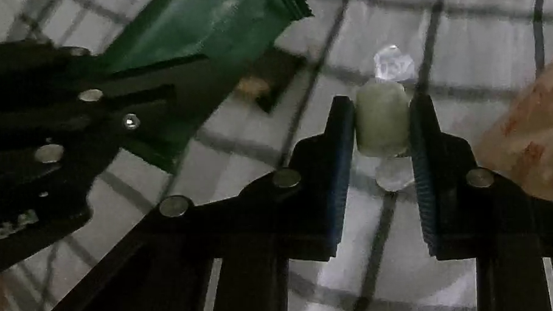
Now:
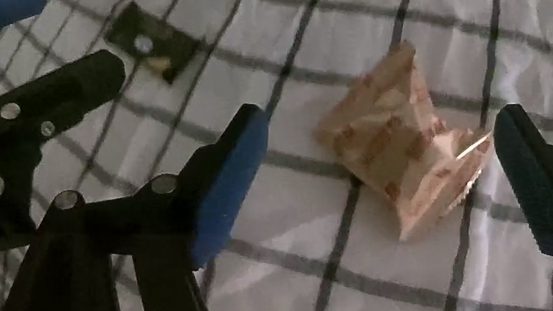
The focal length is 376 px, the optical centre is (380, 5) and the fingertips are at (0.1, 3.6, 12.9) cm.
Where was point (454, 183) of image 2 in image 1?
out of view
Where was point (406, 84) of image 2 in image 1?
out of view
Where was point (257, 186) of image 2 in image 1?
[407, 232]
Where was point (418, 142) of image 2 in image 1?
out of view
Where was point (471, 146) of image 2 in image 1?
out of view
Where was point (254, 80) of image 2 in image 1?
[384, 99]
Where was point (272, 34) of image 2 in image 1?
[395, 46]
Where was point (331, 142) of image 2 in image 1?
[510, 165]
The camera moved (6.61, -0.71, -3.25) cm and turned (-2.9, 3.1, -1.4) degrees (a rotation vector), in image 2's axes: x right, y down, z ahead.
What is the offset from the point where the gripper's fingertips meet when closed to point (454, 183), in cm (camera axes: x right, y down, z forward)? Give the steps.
In image 1: out of view, so can't triangulate
Depth ≈ 15.3 cm
Right of the camera ≈ 3.3 cm
Down from the camera ≈ 8.0 cm
Offset = (right, down, depth) − fingertips = (3.3, 8.0, 15.3) − (0.1, 3.6, 12.9) = (3.2, 4.4, 2.4) cm
Between the fingers? no
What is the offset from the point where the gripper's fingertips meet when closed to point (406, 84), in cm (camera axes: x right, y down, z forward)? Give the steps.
In image 1: out of view, so can't triangulate
Depth ≈ 16.9 cm
Right of the camera = (x − centre x) × depth / focal length = (406 − 380) × 16.9 / 376 = 1.2 cm
Down from the camera = (y − centre y) × depth / focal length = (84 − 5) × 16.9 / 376 = 3.6 cm
Offset = (right, down, depth) − fingertips = (1.2, 3.6, 16.9) − (0.1, 3.6, 12.9) = (1.1, 0.0, 4.0) cm
Between the fingers? no
